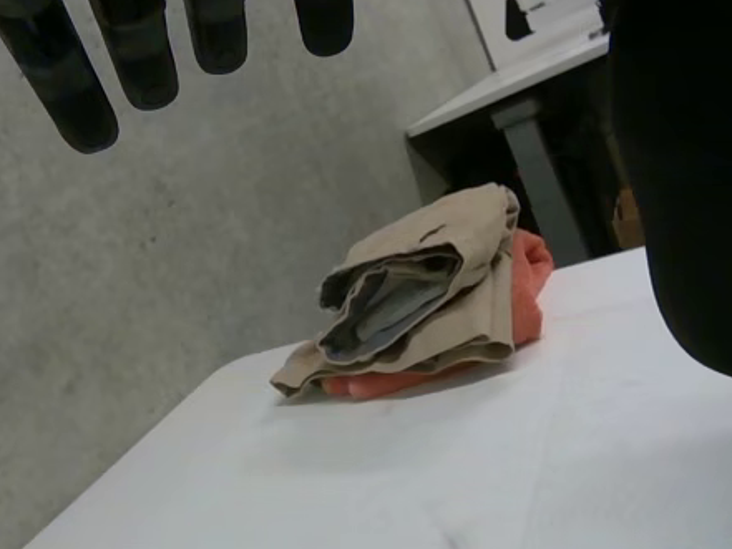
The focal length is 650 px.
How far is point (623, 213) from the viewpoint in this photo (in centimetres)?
176.9

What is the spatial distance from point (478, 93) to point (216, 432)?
56.04 inches

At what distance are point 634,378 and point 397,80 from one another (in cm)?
150.1

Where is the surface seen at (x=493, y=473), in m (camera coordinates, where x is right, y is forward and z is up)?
(0.083, 0.424, -0.130)

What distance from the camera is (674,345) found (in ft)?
1.562

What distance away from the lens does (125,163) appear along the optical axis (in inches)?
35.66

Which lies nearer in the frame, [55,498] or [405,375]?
[405,375]

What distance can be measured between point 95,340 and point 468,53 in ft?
6.703

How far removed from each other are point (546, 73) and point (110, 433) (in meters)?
1.298

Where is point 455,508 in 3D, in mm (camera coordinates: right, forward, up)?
(56, 408, -147)

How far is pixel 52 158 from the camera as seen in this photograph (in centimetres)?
80.7

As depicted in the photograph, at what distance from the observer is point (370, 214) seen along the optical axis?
1489 millimetres

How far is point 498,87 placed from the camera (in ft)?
5.662

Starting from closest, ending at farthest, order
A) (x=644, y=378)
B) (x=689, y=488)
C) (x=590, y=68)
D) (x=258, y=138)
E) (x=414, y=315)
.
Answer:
(x=689, y=488) → (x=644, y=378) → (x=414, y=315) → (x=258, y=138) → (x=590, y=68)

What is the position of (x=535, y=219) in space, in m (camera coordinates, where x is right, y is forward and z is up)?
(0.486, 1.902, 0.157)

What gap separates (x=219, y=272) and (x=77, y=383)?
31.2cm

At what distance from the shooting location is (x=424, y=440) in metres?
0.499

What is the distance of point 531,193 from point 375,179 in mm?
438

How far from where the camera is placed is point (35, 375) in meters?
0.712

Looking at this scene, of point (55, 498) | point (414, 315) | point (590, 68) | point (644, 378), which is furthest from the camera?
point (590, 68)

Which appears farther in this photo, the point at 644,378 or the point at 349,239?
the point at 349,239

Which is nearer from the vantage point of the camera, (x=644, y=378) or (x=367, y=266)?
(x=644, y=378)

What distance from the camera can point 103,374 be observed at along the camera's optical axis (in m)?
0.787
